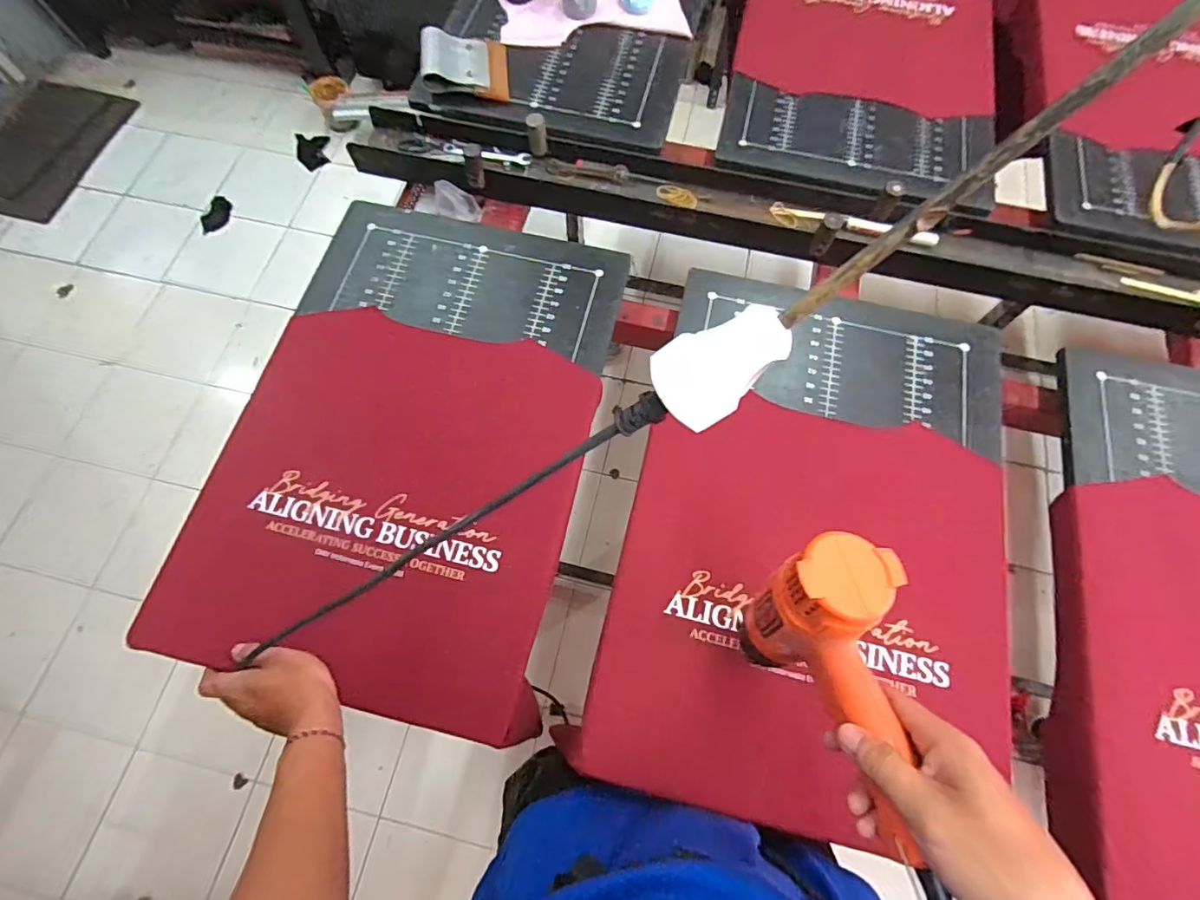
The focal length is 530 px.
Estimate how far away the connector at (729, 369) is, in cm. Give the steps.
Endpoints: (662, 403), (781, 322)
Real span ≈ 7.3 cm
Apparent span = √((781 - 662)² + (403 - 322)²) = 144 px
Distance from the camera = focal length × real span / apparent span = 530 × 7.3 / 144 = 26.9 cm
